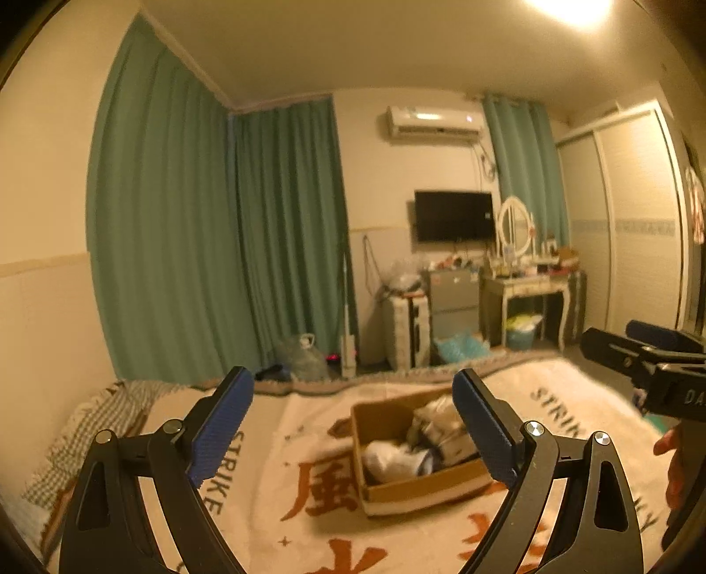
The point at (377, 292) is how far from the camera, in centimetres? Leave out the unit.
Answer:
226.1
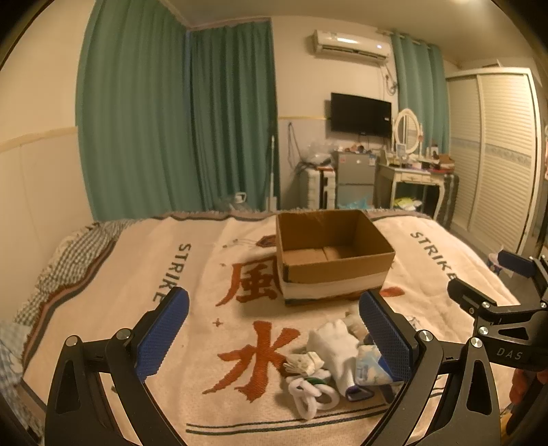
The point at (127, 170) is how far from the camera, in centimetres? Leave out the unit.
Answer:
105.2
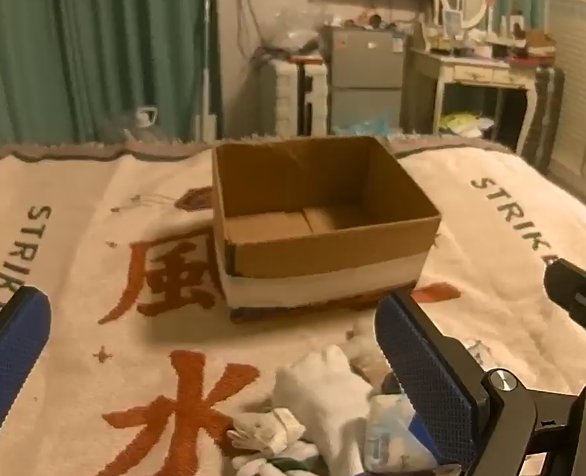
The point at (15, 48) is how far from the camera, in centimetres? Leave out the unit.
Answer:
129.5
